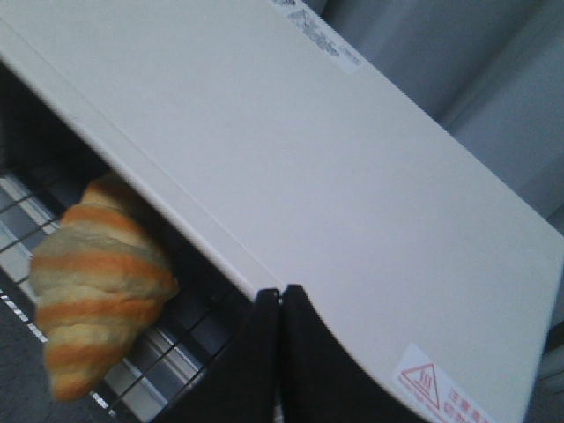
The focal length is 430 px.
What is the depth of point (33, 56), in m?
0.202
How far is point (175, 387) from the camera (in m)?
0.301
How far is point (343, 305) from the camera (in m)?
0.193
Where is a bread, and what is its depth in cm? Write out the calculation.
Pixel: (102, 281)
Edge pixels: (37, 246), (140, 333)
Size in the image = √((140 − 37)² + (333 − 246)²) = 135 px
Physical size ≈ 7.8 cm
Depth = focal length × physical size / size in the image = 430 × 7.8 / 135 = 24.8 cm
